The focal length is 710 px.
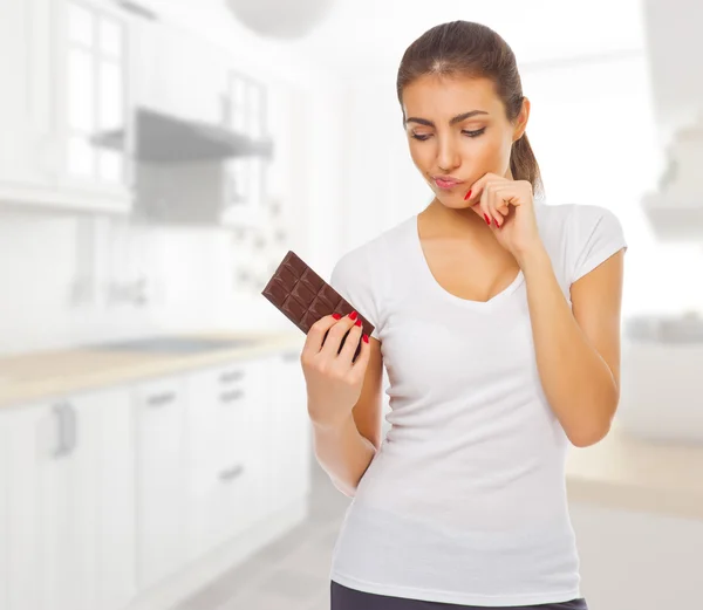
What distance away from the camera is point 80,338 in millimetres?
2834

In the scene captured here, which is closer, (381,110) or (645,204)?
(645,204)

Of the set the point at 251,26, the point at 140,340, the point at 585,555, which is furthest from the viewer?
the point at 140,340

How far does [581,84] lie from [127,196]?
2.73 metres

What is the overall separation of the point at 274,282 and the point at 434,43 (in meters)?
0.30

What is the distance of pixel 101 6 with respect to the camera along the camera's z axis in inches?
100

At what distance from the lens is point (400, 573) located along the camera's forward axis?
0.72 meters

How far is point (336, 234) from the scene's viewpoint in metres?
4.79

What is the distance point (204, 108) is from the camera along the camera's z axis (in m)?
3.31

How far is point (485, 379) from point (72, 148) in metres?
2.05

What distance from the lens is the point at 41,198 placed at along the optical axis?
7.20 feet

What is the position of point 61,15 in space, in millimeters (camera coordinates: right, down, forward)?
(-913, -911, 2229)

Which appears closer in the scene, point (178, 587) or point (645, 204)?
point (645, 204)

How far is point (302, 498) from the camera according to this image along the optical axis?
10.8 feet

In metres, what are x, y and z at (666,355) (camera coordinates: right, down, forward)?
(0.54, 0.09, 1.21)

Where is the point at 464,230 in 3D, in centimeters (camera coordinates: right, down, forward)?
(13, -8, 80)

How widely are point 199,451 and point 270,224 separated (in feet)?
6.53

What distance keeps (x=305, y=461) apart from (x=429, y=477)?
2.65 meters

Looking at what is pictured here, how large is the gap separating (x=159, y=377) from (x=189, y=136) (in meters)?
1.16

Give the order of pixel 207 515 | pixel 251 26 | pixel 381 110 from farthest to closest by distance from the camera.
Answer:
1. pixel 381 110
2. pixel 207 515
3. pixel 251 26

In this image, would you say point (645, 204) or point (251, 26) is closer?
point (645, 204)

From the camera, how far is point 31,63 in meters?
2.14

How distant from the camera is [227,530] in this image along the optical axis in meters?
2.69
